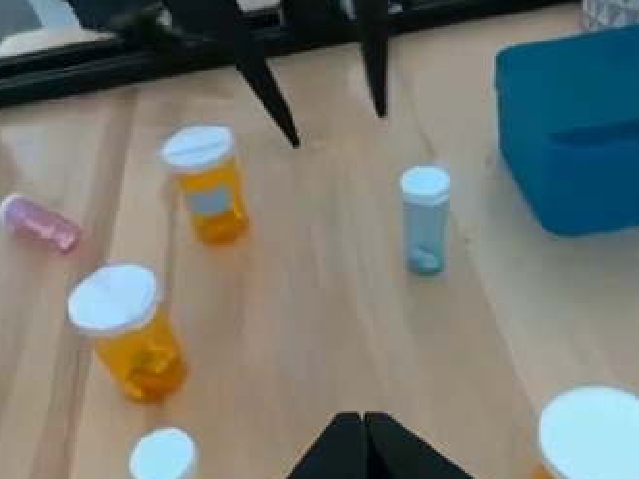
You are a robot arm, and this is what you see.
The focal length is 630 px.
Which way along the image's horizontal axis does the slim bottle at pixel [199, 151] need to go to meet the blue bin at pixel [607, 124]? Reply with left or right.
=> right
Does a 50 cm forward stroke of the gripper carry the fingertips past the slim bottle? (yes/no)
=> yes
